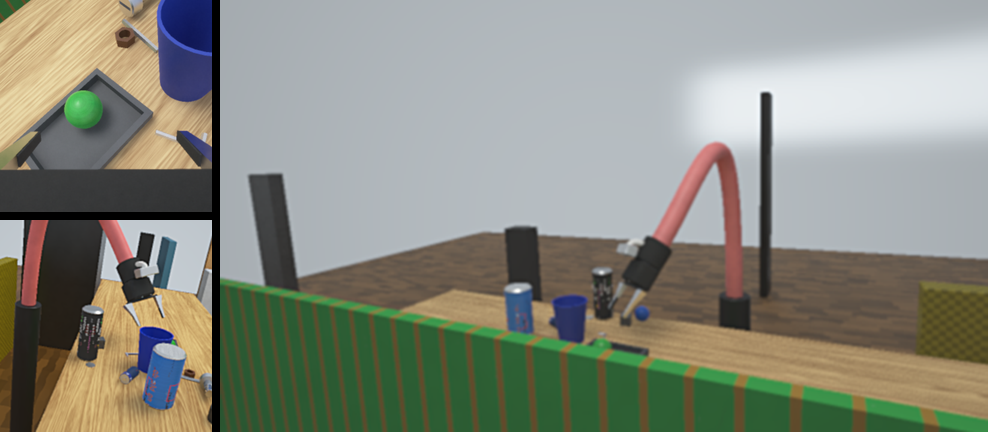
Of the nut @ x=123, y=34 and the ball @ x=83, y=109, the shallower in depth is the ball.
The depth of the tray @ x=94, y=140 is 21.1 cm.
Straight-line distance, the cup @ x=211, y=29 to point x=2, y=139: 27.4 cm.
